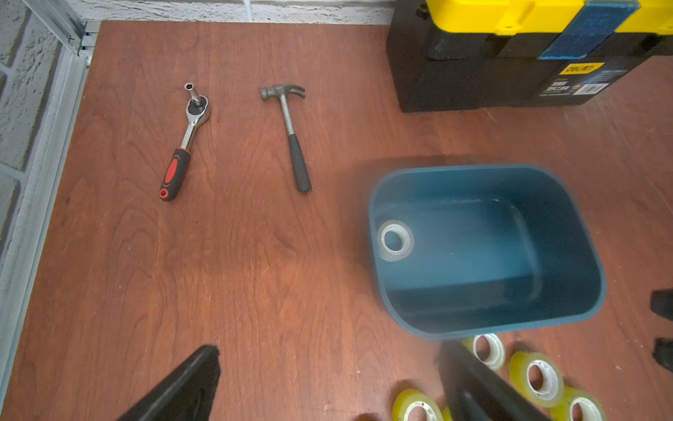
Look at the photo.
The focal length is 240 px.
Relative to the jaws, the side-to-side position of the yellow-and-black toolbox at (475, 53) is 163 millimetres to the right.
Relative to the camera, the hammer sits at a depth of 356 millimetres.
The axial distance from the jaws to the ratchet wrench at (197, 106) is 302 millimetres.
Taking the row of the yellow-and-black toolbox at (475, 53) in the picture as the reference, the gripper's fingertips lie below it.
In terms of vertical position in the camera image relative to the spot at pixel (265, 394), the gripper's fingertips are further up.
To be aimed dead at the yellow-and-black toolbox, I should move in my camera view up.
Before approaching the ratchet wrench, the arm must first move 190 millimetres to the left and 67 millimetres up.
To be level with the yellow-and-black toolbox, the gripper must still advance 254 millimetres.
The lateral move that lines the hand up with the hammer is 72 millimetres to the left.
